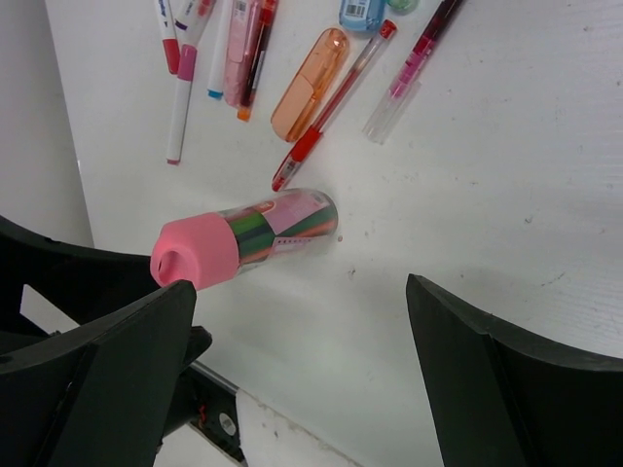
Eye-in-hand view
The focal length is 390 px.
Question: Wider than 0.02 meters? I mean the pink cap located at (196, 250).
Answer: yes

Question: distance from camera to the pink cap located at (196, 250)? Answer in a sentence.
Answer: The distance from the camera to the pink cap located at (196, 250) is 20.1 centimeters.

